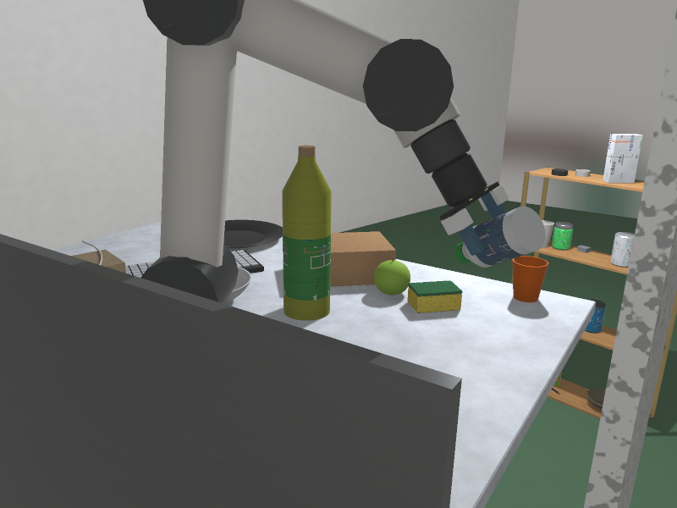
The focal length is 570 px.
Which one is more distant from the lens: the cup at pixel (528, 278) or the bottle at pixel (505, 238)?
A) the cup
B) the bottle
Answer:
A
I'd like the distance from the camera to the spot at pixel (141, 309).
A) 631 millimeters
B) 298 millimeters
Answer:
A
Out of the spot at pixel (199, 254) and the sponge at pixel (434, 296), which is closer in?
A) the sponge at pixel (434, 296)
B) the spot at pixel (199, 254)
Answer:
B
